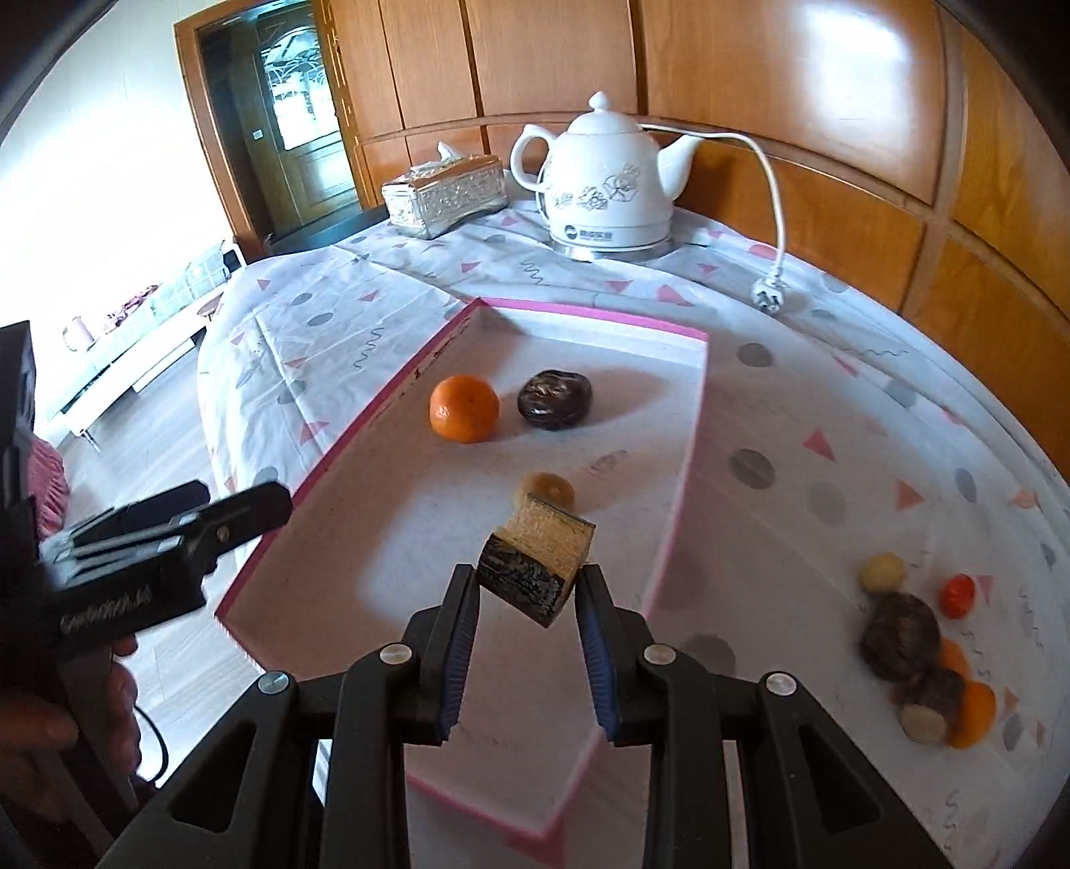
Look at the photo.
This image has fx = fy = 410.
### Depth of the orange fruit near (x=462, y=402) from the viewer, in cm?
About 22.6 cm from the camera.

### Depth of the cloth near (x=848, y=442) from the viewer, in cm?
About 22.3 cm from the camera.

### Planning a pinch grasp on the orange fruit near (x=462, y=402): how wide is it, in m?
I'd put it at 0.040 m.

